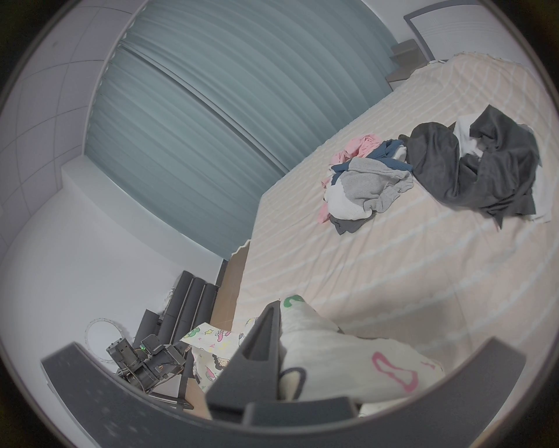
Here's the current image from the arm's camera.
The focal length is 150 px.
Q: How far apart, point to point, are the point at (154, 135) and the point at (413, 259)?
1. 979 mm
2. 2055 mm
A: 2
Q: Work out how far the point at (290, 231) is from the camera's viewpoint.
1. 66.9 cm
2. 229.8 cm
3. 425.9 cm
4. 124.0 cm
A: 1
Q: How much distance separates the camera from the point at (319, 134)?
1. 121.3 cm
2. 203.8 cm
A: 1
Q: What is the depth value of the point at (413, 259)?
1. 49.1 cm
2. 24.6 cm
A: 2
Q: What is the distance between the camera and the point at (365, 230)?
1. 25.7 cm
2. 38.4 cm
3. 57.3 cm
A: 2
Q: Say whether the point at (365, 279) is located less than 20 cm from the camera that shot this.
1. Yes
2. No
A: 2
